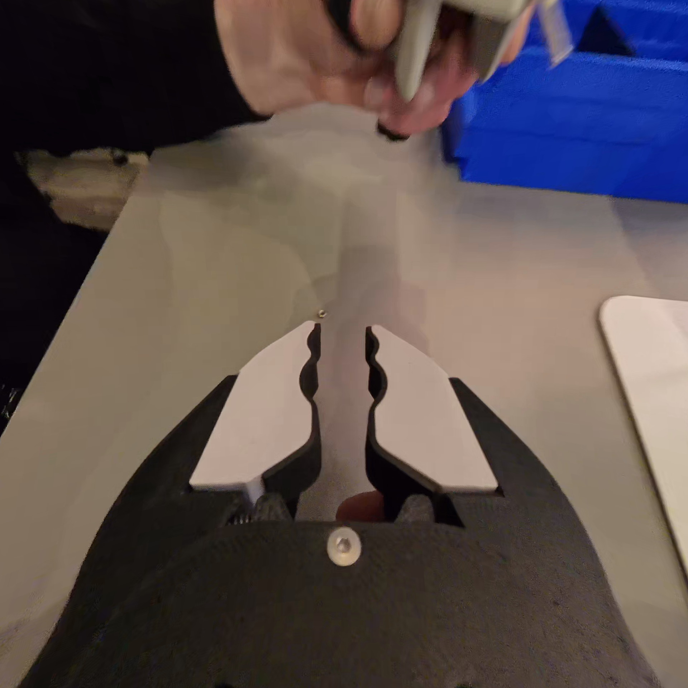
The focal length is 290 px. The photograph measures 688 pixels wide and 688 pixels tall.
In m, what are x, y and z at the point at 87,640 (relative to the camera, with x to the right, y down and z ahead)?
(-0.038, 0.044, 0.043)

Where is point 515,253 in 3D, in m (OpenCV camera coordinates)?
(0.148, -0.079, 0.250)

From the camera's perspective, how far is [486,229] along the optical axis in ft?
0.854

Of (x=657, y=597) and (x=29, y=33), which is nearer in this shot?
(x=657, y=597)

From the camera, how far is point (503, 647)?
1.58 inches

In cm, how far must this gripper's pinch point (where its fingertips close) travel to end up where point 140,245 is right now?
19.7

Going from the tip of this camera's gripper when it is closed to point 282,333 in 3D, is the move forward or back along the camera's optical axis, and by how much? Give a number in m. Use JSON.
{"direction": "forward", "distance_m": 0.061}

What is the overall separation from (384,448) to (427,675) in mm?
38

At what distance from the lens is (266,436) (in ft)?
0.243

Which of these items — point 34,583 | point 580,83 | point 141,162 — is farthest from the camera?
point 141,162

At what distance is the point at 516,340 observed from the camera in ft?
0.700

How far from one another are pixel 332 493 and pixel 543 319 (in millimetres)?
199

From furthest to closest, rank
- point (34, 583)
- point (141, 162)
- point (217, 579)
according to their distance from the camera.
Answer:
point (141, 162) > point (34, 583) > point (217, 579)

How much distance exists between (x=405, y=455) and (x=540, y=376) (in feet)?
0.592

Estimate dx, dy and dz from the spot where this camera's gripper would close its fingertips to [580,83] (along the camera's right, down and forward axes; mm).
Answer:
(164, -174, 56)

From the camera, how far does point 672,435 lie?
0.186 meters

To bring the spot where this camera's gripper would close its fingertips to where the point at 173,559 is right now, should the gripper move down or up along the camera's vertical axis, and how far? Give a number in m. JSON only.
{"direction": "down", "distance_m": 0.044}

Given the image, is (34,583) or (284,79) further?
(284,79)

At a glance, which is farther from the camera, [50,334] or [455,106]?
[455,106]

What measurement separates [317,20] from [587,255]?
0.266 metres

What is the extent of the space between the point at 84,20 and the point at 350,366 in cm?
30.6

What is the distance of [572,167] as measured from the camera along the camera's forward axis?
26.1 cm

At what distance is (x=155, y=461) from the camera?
68mm

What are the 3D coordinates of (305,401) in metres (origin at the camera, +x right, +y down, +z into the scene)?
(-0.011, 0.017, 0.085)

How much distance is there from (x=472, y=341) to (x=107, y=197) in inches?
69.02

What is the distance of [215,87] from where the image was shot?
228 mm

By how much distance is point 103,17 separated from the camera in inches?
8.01
